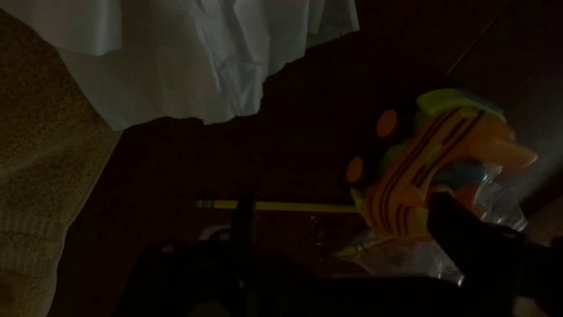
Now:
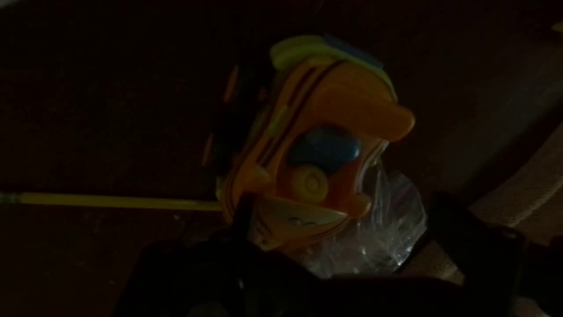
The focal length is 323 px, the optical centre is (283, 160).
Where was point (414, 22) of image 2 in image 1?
[521, 72]
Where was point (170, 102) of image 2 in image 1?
[332, 134]
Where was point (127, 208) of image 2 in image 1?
[279, 210]
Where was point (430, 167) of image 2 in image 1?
[514, 178]
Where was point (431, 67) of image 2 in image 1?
[528, 103]
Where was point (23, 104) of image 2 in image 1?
[234, 138]
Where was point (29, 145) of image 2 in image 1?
[229, 166]
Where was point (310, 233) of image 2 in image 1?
hidden
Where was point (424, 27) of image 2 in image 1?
[528, 75]
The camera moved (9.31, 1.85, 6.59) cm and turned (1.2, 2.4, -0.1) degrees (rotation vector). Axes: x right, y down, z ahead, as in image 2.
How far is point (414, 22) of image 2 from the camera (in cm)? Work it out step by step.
Same point in image 1: (521, 72)
Lens distortion: small
With the camera's turn undone = (521, 72) rotated by (-1.2, -2.4, 0.1) degrees = (500, 82)
Parallax in x = 500 - 414 = 86 px
Pixels from centre = 500 - 283 = 217 px
Depth = (focal length * move right - pixels from centre * move ahead) / parallax = (323 * 9.31 - 217 * 6.59) / 86 = (3007.13 - 1430.03) / 86 = 1577.1 / 86 = 18.3 cm
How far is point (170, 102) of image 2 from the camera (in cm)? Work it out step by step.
Same point in image 1: (332, 134)
Lens distortion: small
With the camera's turn undone = (332, 134) rotated by (-1.2, -2.4, 0.1) degrees = (318, 141)
Parallax in x = 318 - 170 = 148 px
Pixels from centre = 318 - 283 = 35 px
Depth = (focal length * move right - pixels from centre * move ahead) / parallax = (323 * 9.31 - 35 * 6.59) / 148 = (3007.13 - 230.65) / 148 = 2776.48 / 148 = 18.8 cm
